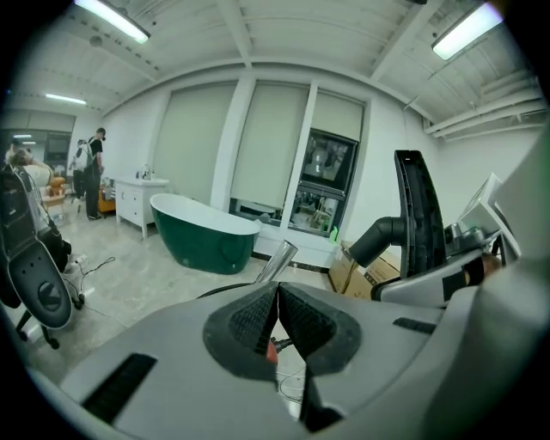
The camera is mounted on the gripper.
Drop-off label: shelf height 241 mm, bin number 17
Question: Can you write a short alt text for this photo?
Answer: A fisheye view past a gripper into a bright room with a freestanding bathtub and people in the background.

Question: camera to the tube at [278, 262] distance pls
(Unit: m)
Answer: 0.22 metres.

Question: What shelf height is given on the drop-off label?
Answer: The shelf height on the label is 241 mm.

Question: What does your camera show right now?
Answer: I see my dark-tipped gripper in front, with a green and white bathtub, a white cabinet, tall windows with blinds and a few people on the left side of a white room.

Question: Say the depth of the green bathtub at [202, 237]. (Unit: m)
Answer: 1.05 metres.

